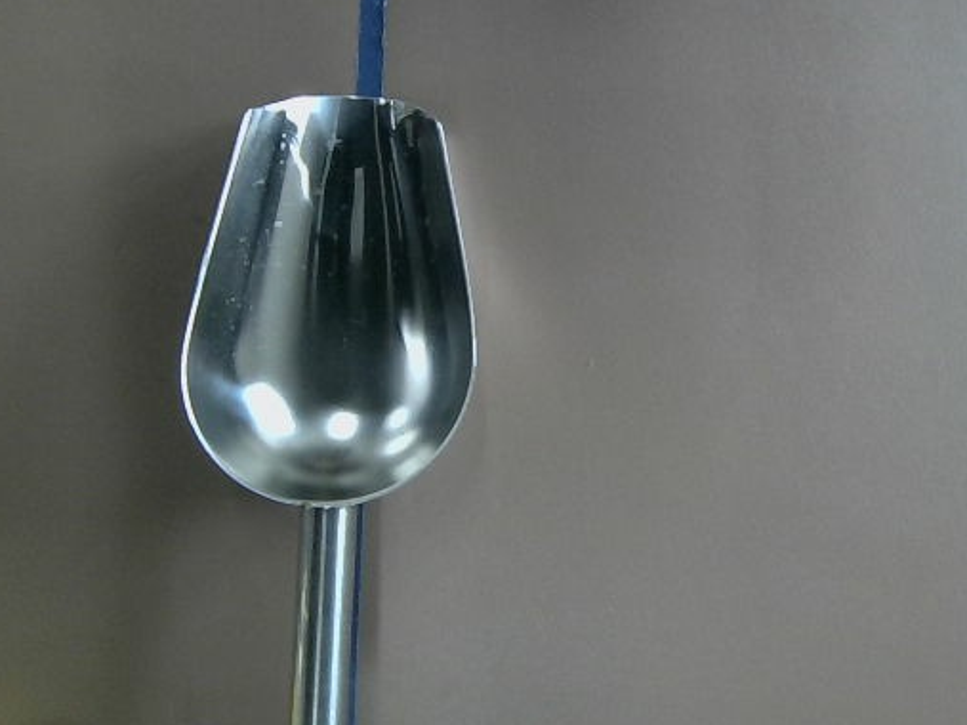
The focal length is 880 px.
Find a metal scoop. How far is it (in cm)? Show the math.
Pixel: (330, 344)
Opposite edges: (184, 393), (435, 453)
Size in pixels = sqrt((435 - 184)^2 + (453 - 393)^2) = 258 px
Actual size ≈ 8.7 cm
Depth = focal length * actual size / size in pixels = 880 * 8.7 / 258 = 29.7 cm
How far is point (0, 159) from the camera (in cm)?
33.7
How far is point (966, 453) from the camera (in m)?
0.347
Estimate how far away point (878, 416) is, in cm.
34.6
